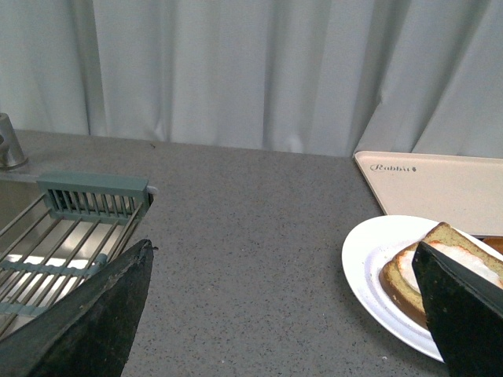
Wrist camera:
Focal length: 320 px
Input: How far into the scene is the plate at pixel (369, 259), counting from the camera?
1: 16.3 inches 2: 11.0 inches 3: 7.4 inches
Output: 1
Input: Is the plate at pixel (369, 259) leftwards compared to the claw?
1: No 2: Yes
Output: 1
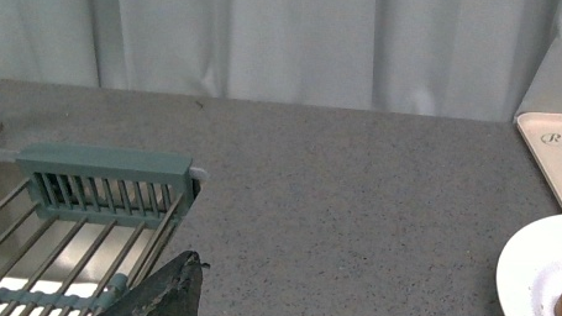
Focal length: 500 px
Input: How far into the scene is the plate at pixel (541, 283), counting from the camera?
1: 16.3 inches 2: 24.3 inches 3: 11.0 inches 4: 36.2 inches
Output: 1
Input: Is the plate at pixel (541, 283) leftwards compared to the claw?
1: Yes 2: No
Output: 2
